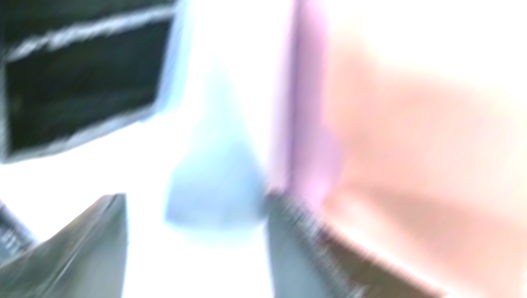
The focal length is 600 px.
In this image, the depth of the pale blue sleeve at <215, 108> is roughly 5.5 inches.
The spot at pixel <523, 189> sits 5.6 inches from the camera.
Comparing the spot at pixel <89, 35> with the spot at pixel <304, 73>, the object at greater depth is the spot at pixel <304, 73>.
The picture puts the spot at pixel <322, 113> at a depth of 6.6 inches.
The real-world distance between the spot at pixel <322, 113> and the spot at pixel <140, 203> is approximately 2.2 inches.
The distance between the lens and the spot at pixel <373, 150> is 6.3 inches.
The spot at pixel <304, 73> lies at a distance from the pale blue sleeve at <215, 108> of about 1.6 inches.
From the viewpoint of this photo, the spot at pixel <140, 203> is 5.9 inches away.
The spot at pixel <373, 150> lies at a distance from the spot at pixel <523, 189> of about 1.4 inches.
